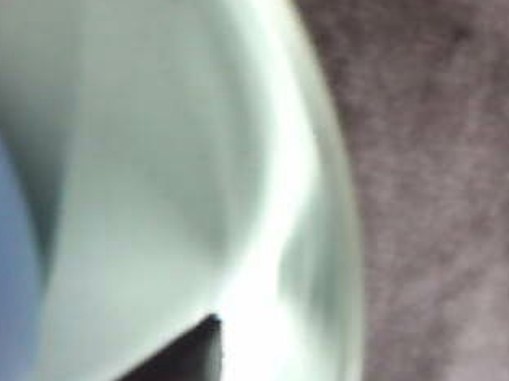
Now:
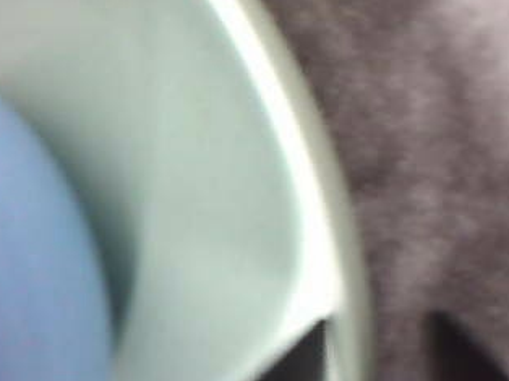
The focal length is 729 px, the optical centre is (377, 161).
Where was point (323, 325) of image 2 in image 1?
on the gripper
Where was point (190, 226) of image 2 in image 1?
out of view
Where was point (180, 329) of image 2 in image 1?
out of view
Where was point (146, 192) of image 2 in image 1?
out of view
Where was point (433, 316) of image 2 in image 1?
on the gripper
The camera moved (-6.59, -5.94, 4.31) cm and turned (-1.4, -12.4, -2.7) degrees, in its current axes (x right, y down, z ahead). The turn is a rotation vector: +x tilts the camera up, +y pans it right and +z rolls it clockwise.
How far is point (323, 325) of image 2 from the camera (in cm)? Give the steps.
Same point in image 1: it moves with the camera, so can't triangulate
Depth by eye ≈ 11.5 cm
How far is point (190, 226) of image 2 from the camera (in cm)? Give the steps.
Same point in image 1: out of view, so can't triangulate
Depth by eye ≈ 14.1 cm
